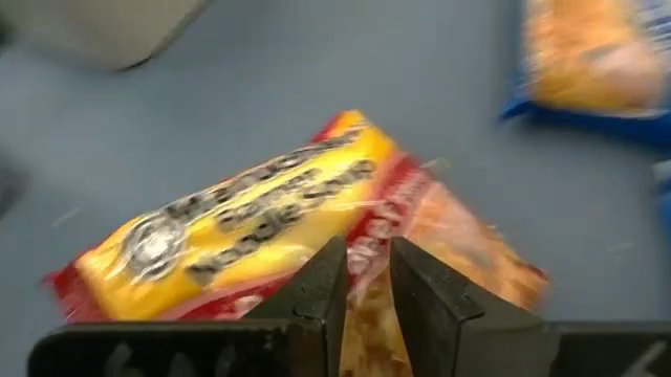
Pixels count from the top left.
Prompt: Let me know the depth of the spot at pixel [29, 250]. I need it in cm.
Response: Approx. 16 cm.

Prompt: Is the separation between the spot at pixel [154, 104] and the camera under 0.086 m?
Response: No.

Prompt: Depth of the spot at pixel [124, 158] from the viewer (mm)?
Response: Approx. 185 mm.

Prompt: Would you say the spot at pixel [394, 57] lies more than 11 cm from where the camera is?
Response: Yes.

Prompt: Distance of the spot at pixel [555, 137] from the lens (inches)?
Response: Approx. 7 in.

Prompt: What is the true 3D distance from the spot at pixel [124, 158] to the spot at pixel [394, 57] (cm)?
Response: Approx. 17 cm.

